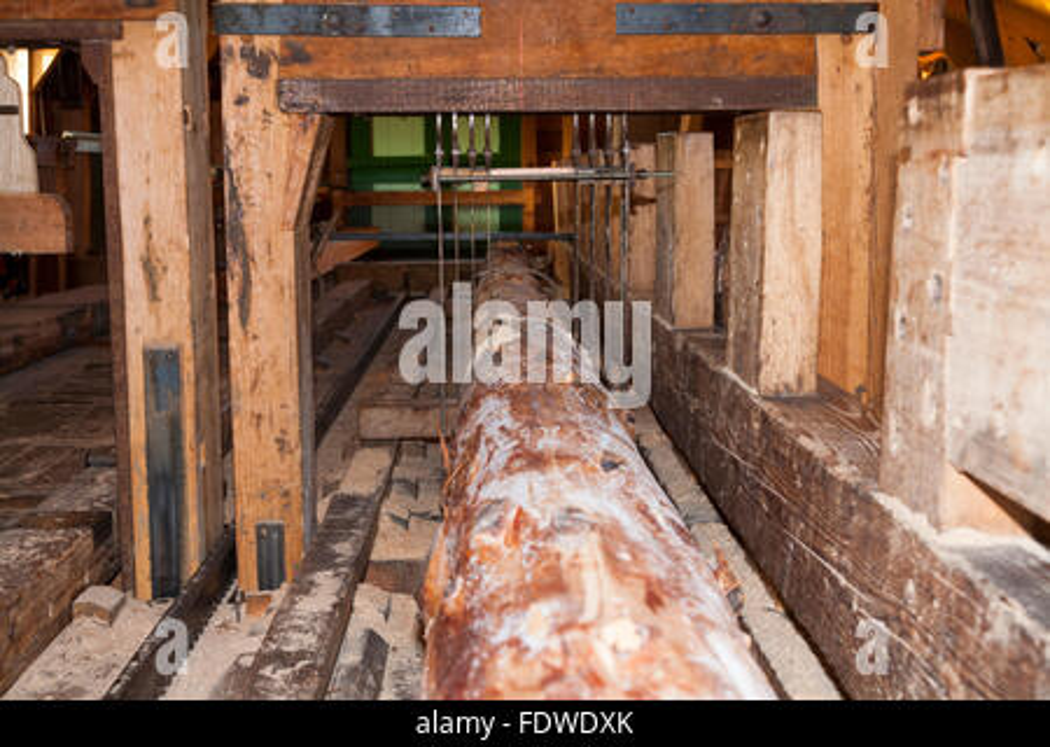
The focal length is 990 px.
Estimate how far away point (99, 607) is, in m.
3.14
